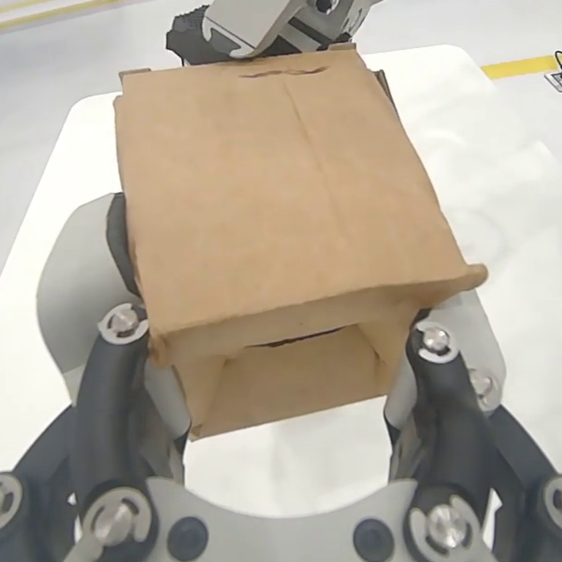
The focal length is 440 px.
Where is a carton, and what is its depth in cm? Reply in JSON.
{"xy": [285, 201], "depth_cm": 10.1}
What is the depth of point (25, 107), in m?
1.959
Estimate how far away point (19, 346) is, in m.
0.381
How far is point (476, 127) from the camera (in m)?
0.510
